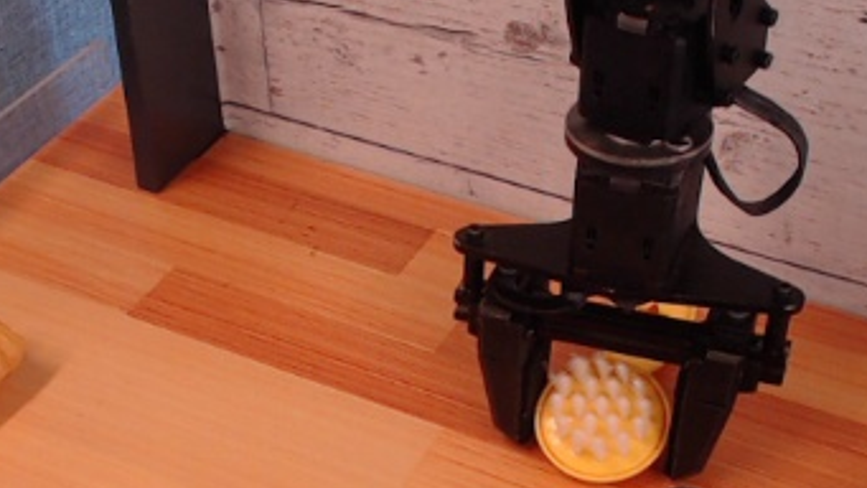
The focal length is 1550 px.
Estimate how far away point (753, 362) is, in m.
0.447
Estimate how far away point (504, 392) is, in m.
0.475
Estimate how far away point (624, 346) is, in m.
0.459
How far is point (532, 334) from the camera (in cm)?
47.2
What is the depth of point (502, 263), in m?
0.466
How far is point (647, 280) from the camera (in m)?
0.435
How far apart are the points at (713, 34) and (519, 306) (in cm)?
10.9
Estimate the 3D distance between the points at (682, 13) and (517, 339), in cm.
10.9
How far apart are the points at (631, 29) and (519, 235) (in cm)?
8.4
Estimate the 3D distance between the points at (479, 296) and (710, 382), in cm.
7.5
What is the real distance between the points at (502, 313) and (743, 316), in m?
0.070
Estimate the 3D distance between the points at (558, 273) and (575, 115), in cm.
4.7
